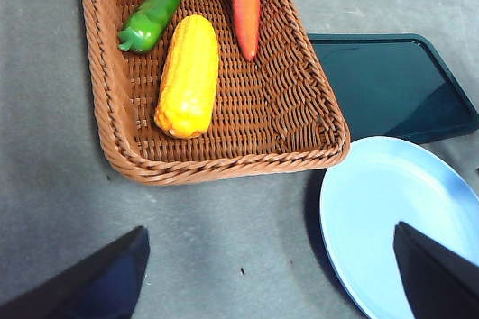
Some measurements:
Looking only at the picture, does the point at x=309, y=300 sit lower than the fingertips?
Yes.
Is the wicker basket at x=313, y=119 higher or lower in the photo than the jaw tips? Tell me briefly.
The wicker basket at x=313, y=119 is higher in the photo.
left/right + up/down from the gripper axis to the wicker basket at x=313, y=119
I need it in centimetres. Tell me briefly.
It's 3.6 cm right and 4.5 cm down.
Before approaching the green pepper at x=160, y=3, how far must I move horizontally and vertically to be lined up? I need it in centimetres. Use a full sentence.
You point straight at the green pepper at x=160, y=3 after moving 10.7 cm left and 5.4 cm up.
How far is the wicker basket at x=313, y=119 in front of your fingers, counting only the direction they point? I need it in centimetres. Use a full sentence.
The forward distance from the fingertips along the approach axis to the wicker basket at x=313, y=119 is 24.9 cm.
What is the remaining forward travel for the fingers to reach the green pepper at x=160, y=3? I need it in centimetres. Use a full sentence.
In the gripper's forward direction, the gap from the tips to the green pepper at x=160, y=3 measures 30.0 cm.
